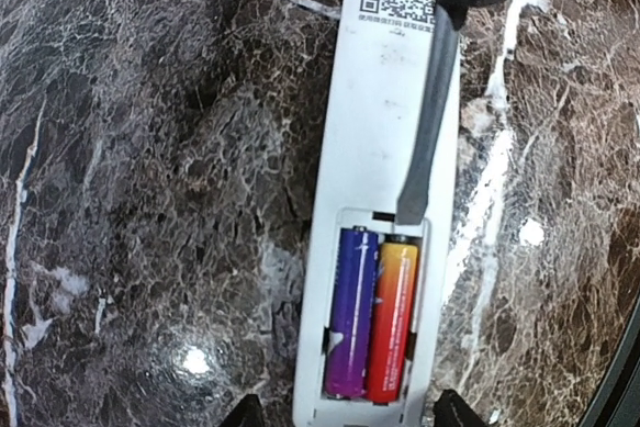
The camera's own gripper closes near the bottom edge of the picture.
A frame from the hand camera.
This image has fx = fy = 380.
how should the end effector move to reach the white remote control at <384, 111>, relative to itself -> 0.008 metres to the right, 0.072 metres up and 0.033 metres forward in the gripper frame.
